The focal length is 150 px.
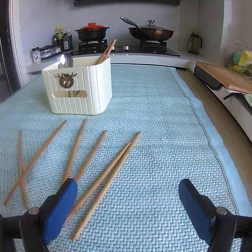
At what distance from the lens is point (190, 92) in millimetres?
503

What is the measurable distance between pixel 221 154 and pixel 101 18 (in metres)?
1.391

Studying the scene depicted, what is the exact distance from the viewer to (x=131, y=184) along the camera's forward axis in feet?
0.707

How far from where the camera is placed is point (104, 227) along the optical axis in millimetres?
159

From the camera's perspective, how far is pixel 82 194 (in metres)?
0.199

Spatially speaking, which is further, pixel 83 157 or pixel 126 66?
pixel 126 66

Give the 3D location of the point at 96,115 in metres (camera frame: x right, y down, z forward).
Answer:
(-0.074, -0.027, 0.375)

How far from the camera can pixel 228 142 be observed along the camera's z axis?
0.955 feet

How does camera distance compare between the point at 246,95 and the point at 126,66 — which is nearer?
the point at 246,95

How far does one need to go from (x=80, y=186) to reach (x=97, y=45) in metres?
1.022

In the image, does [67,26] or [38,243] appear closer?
[38,243]

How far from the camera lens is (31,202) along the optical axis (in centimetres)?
17.7

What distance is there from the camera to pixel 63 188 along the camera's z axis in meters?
0.088

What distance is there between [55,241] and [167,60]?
0.862 meters

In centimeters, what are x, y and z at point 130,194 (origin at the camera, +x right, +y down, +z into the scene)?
(0.6, 9.9, 20.1)

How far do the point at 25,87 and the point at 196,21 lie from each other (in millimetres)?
1410

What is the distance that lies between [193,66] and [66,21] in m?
1.215

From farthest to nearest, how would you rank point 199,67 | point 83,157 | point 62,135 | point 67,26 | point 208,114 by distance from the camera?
1. point 67,26
2. point 199,67
3. point 208,114
4. point 62,135
5. point 83,157

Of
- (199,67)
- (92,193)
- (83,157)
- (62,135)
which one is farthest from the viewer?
(199,67)

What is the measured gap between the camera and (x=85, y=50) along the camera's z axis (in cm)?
95.9

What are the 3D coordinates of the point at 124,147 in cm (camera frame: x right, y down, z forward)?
(-0.2, 3.9, 27.4)

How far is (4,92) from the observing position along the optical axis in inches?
33.89

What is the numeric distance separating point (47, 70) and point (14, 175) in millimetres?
245
